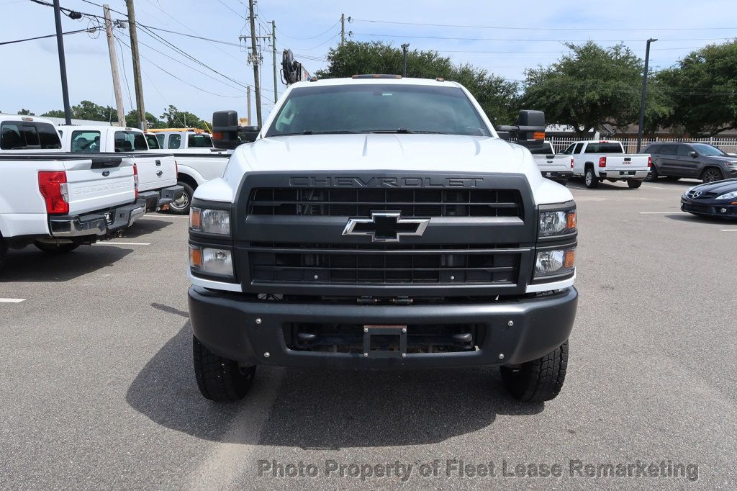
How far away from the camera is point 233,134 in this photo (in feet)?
14.2

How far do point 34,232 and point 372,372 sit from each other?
4297 mm

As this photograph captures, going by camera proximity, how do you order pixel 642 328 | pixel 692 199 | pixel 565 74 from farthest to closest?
pixel 565 74, pixel 692 199, pixel 642 328

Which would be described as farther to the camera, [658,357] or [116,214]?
[116,214]

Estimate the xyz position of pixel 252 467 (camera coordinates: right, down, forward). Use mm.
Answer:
(-577, 1110, 2703)

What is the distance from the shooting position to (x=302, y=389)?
3527 millimetres

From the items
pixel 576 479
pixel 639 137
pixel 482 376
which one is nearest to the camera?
pixel 576 479

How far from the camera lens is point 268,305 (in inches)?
104

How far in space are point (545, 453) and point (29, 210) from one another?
5649 millimetres

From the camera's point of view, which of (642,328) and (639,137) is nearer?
(642,328)

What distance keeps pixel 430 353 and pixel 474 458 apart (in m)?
0.62

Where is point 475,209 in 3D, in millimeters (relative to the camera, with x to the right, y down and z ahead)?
(534, -178, 2705)

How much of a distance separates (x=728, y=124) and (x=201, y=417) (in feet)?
165

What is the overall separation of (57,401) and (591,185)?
792 inches

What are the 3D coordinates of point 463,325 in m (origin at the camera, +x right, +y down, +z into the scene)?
(0.48, 0.40, 2.70)

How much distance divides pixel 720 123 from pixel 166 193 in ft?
142

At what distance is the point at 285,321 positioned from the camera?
2.61 metres

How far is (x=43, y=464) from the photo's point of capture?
8.86 feet

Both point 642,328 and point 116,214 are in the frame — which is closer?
point 642,328

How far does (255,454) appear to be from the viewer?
9.22 ft

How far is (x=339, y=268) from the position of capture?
2.67m

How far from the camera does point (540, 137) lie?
4379mm

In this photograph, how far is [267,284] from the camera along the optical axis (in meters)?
2.68
